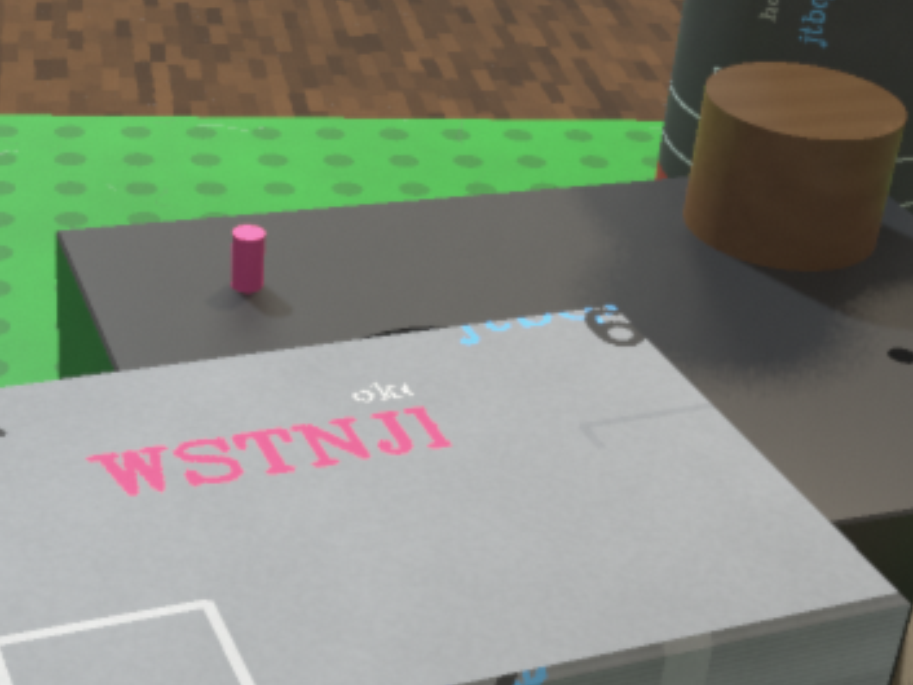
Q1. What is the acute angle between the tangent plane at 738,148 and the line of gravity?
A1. 0 deg

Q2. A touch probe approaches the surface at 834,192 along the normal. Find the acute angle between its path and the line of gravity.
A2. 90 deg

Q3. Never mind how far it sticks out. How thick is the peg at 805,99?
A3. 3 cm

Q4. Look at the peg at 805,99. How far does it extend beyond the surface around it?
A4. 2 cm

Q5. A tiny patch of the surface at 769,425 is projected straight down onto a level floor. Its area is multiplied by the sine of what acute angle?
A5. 90 deg

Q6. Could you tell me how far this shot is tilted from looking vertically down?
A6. 61 deg

